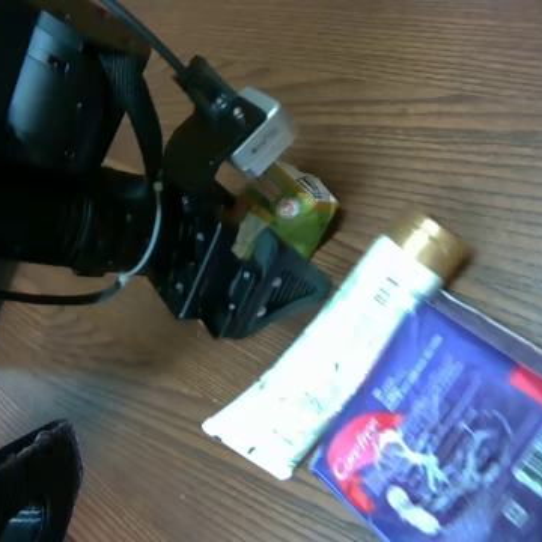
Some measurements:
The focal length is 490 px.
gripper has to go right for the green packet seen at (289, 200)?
No.
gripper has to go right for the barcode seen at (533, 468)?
Yes.
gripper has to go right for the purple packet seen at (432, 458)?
Yes.
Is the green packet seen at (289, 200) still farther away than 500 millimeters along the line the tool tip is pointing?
No.
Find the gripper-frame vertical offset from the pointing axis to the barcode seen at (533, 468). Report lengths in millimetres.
down 112
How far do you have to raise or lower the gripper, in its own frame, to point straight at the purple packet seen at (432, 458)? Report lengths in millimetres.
down 123
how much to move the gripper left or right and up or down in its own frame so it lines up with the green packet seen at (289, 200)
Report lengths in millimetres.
left 17, down 24
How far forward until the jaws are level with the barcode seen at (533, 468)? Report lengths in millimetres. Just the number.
100
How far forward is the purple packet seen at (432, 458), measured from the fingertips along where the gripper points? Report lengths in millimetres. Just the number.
118
